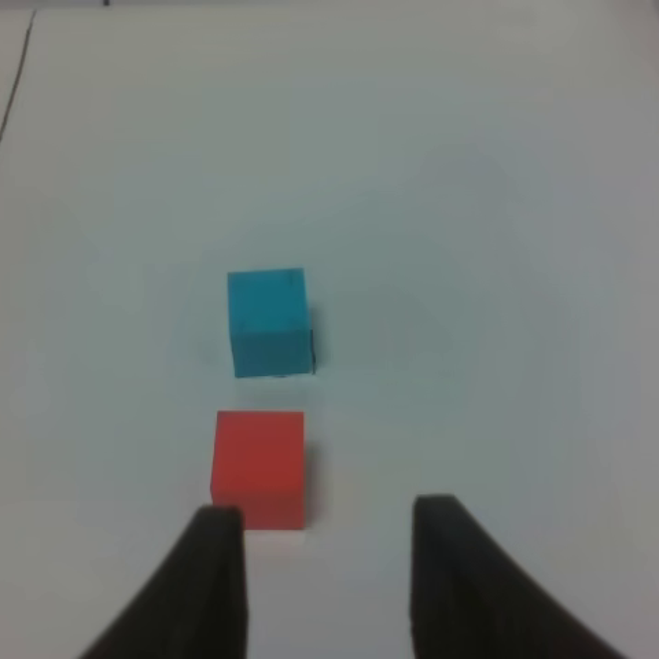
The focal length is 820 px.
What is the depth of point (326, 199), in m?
0.53
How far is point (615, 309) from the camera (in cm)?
46.4
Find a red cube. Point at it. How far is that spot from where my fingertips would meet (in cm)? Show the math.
Where the fingertips would meet: at (319, 547), depth ≈ 12.0 cm
Red cube: at (257, 468), depth ≈ 36.6 cm
Ahead = object depth − fingertip depth = 36.6 − 12.0 = 24.6 cm
Right of the fingertips ≈ -1.8 cm
Down from the fingertips ≈ 2.9 cm
Total distance = √(ahead² + right² + down²) = √(24.6² + (-1.8)² + 2.9²) = 24.8 cm
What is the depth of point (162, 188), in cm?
53.8
